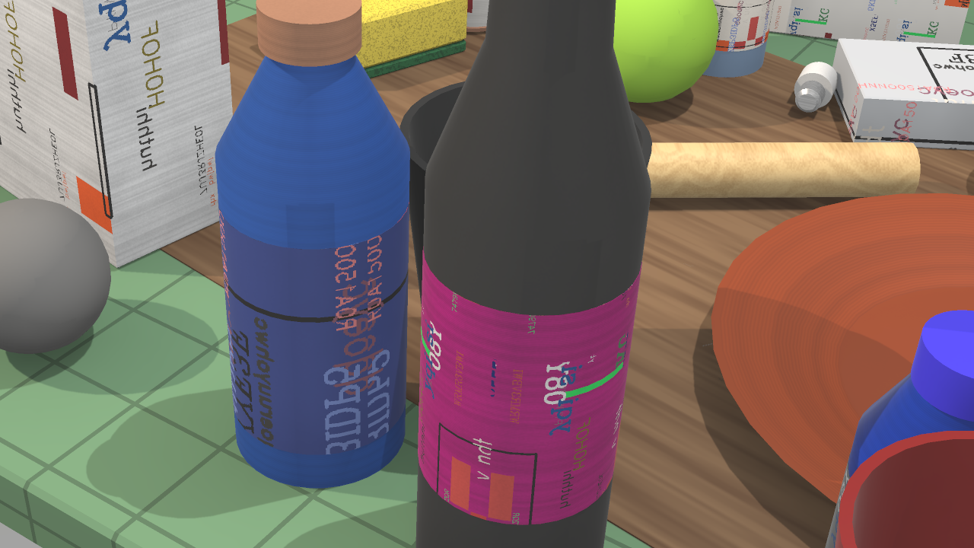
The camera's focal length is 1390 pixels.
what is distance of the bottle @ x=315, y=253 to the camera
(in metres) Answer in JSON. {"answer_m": 0.410}
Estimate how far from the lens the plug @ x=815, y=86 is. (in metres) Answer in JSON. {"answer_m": 0.690}
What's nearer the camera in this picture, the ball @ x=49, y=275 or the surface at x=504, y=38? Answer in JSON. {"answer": "surface at x=504, y=38"}
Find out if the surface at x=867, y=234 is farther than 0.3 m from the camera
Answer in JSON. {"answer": true}
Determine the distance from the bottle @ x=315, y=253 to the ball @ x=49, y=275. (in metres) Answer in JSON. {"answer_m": 0.125}
